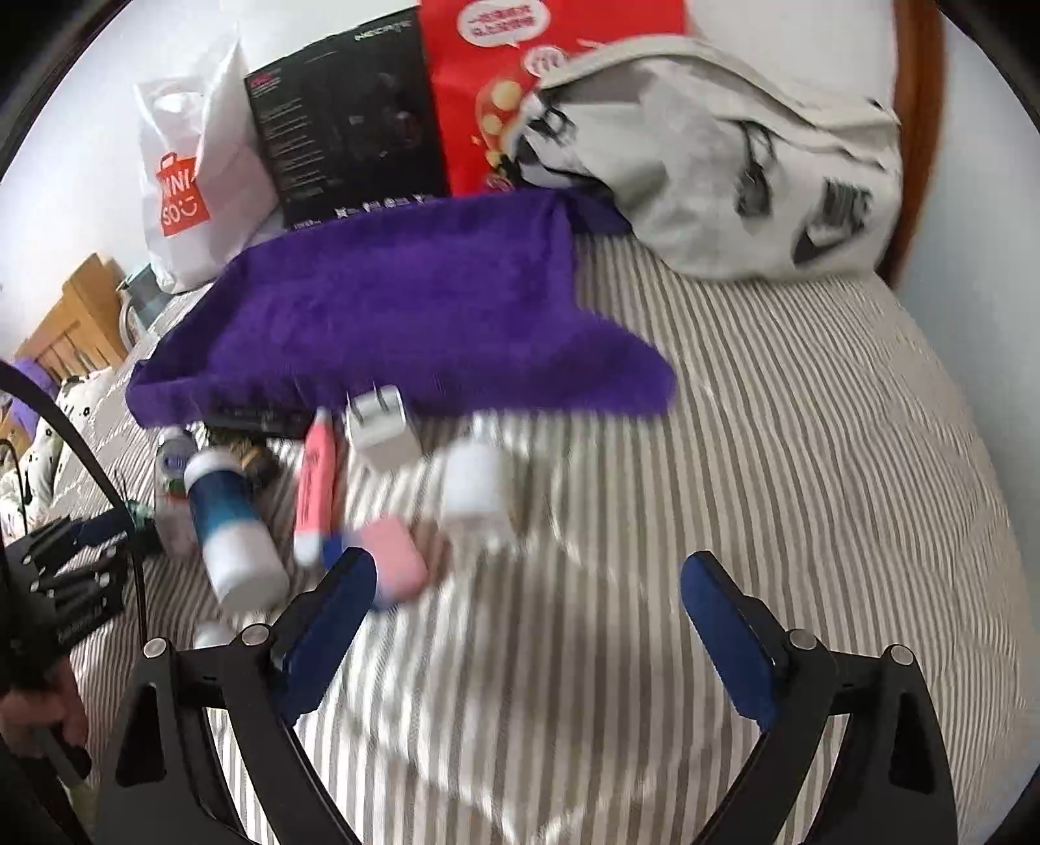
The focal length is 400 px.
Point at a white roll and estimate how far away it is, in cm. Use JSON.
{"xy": [475, 488], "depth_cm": 14.1}
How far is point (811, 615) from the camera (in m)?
0.120
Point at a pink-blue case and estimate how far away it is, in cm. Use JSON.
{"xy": [390, 566], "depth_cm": 13.4}
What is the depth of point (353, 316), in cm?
24.9
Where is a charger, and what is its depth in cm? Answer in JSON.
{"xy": [381, 433], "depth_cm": 15.9}
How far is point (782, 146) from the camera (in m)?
0.166
